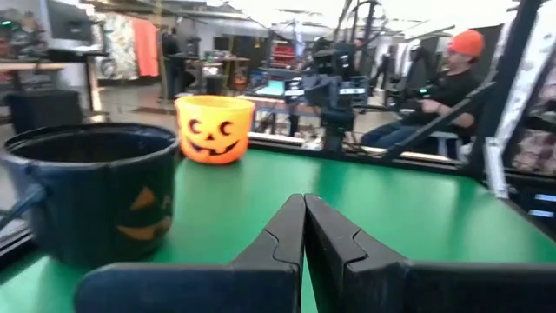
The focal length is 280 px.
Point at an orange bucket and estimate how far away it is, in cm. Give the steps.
Location: (215, 116)
Opposite edges: (180, 129), (249, 129)
Size in pixels = 249 - 180 = 69 px
Real size ≈ 15.1 cm
Depth = focal length · real size / size in pixels = 280 · 15.1 / 69 = 61.3 cm
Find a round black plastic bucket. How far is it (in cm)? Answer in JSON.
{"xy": [95, 169], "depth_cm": 24.9}
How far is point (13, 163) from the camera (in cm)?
24.3
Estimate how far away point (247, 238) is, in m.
0.395
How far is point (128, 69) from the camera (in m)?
4.835
